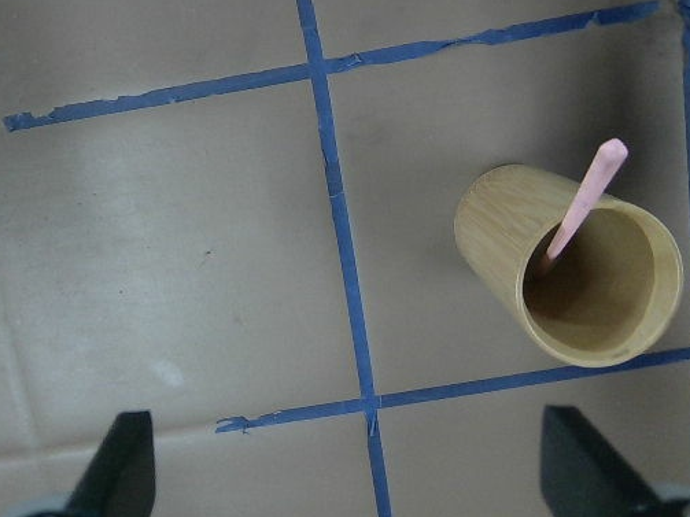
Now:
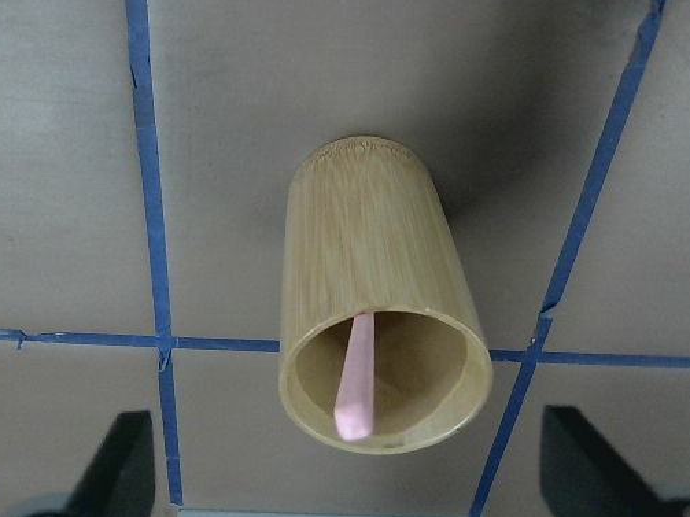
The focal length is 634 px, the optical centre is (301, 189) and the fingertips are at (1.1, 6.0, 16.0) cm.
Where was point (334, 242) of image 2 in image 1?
[519, 202]
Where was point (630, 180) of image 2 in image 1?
out of view
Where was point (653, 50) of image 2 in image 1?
out of view
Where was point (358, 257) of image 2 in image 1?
[544, 197]
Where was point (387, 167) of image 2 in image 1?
[534, 171]
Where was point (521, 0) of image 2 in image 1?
[591, 38]
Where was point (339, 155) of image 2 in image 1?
[491, 176]
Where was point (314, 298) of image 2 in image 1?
[525, 230]
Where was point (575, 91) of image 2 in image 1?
[652, 95]
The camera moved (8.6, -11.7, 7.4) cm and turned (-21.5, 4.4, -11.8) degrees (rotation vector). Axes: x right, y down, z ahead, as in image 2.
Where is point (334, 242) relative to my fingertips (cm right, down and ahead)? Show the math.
In image 1: (519, 202)
Lens distortion: small
Corrected for the turn = (519, 202) rotated by (21.5, -4.4, 11.8) degrees = (493, 1)
Disparity in y = 1 - 242 = -241 px
Pixels from centre = 1 - 189 = -188 px
Depth = (focal length × move down - pixels from centre × move ahead) / disparity = (634 × (-11.7) - (-188) × 7.4) / (-241) = (-7417.8 - (-1391.2)) / (-241) = -6026.6 / (-241) = 25.0 cm
Right of the camera = (x - centre x) × depth / focal length = (334 - 301) × 25.0 / 634 = 1.3 cm
Down from the camera = (y - centre y) × depth / focal length = (242 - 189) × 25.0 / 634 = 2.1 cm
Offset = (right, down, depth) - fingertips = (1.3, 2.1, 25.0) - (1.1, 6.0, 16.0) = (0.2, -3.9, 9.0) cm
Would closing now pinch that exact spot? no
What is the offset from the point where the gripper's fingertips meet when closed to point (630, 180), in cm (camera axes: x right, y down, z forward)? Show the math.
In image 1: out of view, so can't triangulate
Depth ≈ 33.7 cm
Right of the camera = (x - centre x) × depth / focal length = (630 - 301) × 33.7 / 634 = 17.5 cm
Down from the camera = (y - centre y) × depth / focal length = (180 - 189) × 33.7 / 634 = -0.5 cm
Offset = (right, down, depth) - fingertips = (17.5, -0.5, 33.7) - (1.1, 6.0, 16.0) = (16.4, -6.5, 17.7) cm
Would closing now pinch that exact spot? no
